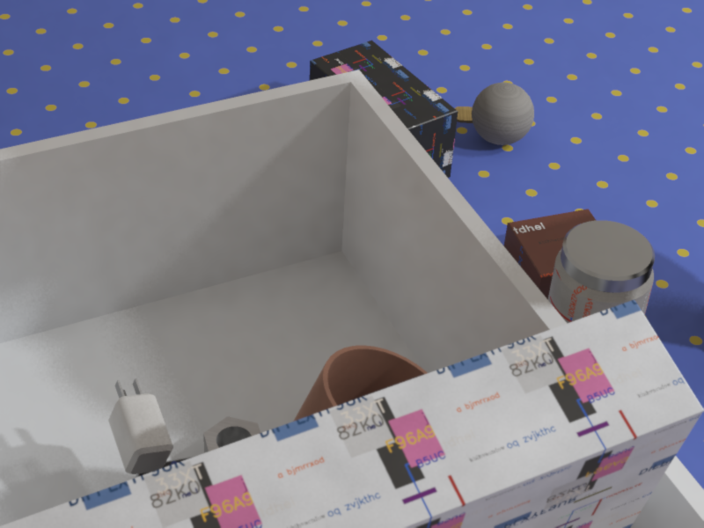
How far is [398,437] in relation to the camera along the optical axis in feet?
1.880

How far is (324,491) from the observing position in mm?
557

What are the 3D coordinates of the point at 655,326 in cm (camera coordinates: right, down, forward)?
(24.0, 5.0, 108.6)

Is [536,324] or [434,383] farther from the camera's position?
[536,324]

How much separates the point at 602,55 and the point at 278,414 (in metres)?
0.589

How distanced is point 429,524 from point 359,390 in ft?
0.990

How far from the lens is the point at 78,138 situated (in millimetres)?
954

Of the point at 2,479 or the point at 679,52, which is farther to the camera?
the point at 679,52

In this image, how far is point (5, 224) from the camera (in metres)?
0.967

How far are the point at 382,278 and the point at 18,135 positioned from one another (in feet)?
1.275

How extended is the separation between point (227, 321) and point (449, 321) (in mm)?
191

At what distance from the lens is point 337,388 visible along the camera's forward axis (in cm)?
85.3

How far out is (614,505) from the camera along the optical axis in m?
0.654

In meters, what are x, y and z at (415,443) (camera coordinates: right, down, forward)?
(0.027, 0.075, 0.572)

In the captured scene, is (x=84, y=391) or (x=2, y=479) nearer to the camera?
(x=2, y=479)

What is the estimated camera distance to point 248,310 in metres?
1.074

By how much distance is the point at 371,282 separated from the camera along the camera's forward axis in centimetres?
108.7
